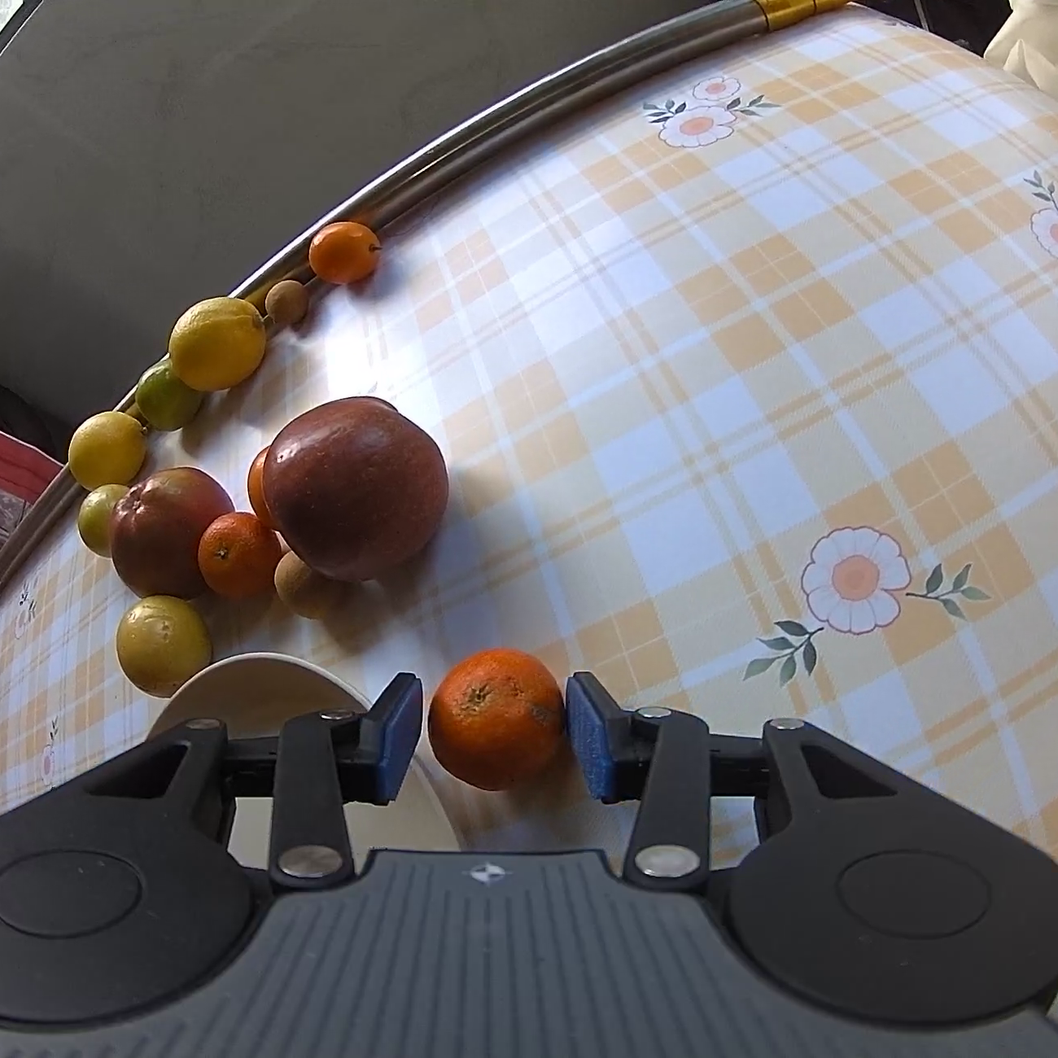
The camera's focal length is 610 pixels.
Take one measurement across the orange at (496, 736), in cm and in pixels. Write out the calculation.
Actual size: about 3.5 cm
Opposite edges: (496, 648), (496, 791)
Apparent size = 791 - 648 = 143 px
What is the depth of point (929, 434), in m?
0.143
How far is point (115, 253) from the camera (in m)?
1.140
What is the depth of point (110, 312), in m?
1.263
